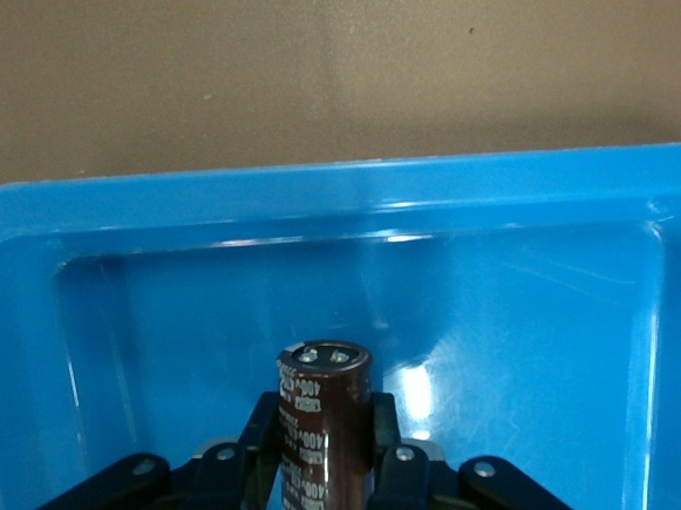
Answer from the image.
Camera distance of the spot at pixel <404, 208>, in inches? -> 4.9 in
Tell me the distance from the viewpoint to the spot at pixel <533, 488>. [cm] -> 10.1 cm
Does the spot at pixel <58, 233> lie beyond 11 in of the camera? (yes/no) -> no
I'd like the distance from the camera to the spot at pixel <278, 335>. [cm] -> 16.2 cm
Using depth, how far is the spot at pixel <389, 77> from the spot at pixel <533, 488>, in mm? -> 127 mm
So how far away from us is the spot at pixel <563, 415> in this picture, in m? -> 0.169 m
